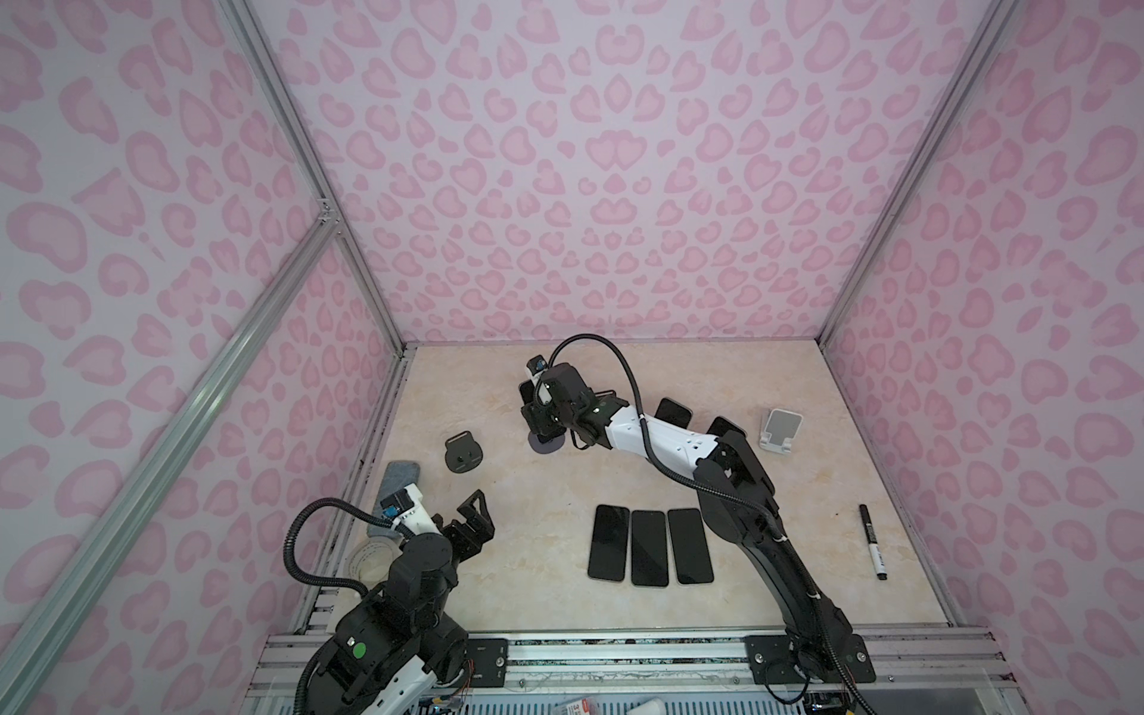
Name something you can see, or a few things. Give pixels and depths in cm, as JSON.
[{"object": "front centre white phone", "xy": [692, 561], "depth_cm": 84.8}, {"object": "front left black phone", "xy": [649, 527], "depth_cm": 89.0}, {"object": "back left round stand", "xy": [552, 445], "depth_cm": 100.7}, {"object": "aluminium base rail", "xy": [574, 661], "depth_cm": 76.3}, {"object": "front left round stand", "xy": [462, 454], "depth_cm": 96.1}]
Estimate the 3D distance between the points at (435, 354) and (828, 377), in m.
1.044
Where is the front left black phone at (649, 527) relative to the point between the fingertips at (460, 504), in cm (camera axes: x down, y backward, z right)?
8.7, -15.0, 33.4
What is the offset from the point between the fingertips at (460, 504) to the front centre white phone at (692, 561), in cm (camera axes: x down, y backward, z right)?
13.9, -10.8, 41.1
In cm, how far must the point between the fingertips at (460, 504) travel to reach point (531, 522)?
21.3
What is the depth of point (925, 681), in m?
0.738
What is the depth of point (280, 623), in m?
0.803
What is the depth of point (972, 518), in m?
0.823
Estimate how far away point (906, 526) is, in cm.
95.0
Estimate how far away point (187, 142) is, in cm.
63.0
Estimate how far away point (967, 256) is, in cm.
81.6
